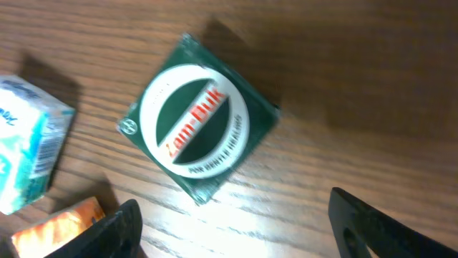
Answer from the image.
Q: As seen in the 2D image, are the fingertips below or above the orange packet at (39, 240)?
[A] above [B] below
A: [A] above
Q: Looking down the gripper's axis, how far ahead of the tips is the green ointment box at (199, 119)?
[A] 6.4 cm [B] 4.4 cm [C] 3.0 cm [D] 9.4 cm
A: [C] 3.0 cm
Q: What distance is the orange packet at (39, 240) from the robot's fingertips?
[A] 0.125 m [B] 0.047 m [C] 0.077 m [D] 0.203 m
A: [A] 0.125 m
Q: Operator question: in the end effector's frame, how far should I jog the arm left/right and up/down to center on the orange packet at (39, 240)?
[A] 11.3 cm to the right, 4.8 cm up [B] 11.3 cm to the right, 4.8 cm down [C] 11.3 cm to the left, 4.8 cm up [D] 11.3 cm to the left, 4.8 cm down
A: [D] 11.3 cm to the left, 4.8 cm down
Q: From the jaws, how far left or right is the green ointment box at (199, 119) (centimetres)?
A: 1.3 cm to the left
